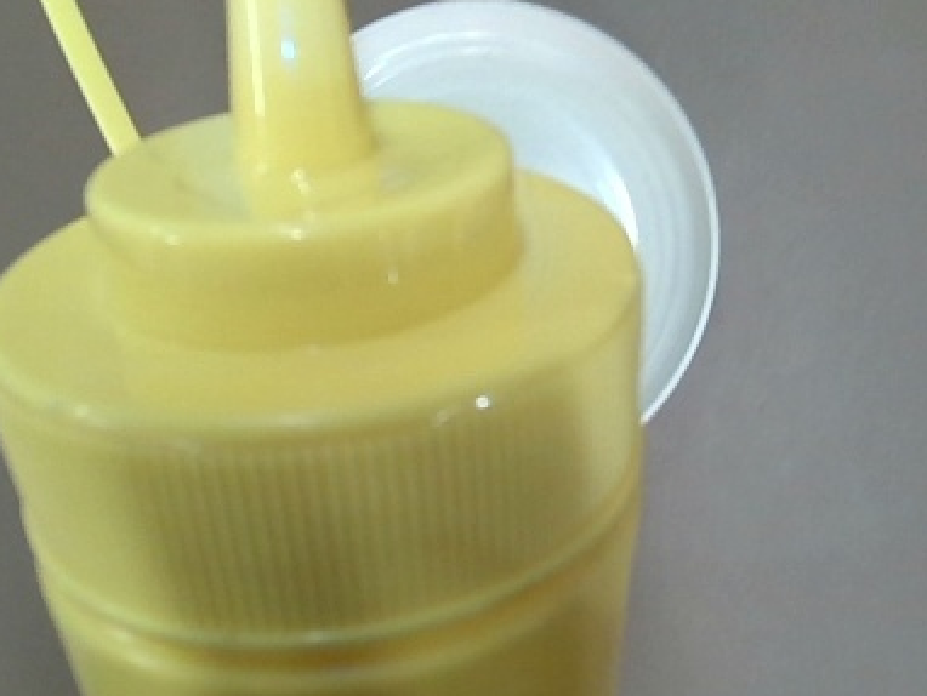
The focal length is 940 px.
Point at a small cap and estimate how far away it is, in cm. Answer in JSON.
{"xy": [586, 115], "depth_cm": 37.9}
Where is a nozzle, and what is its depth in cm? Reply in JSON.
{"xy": [299, 120], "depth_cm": 7.9}
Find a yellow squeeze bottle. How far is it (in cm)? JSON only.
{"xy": [311, 391], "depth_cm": 6.6}
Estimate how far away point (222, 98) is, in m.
0.416
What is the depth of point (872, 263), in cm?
37.7
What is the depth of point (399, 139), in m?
0.087
